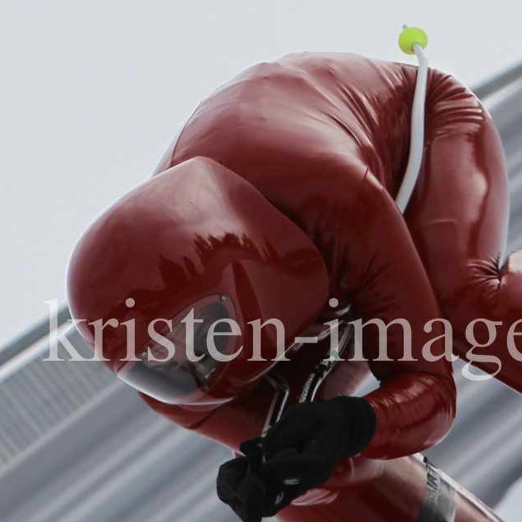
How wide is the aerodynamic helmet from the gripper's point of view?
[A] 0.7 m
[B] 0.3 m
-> [B] 0.3 m
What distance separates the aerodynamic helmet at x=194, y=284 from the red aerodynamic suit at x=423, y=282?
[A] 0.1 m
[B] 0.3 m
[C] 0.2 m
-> [B] 0.3 m
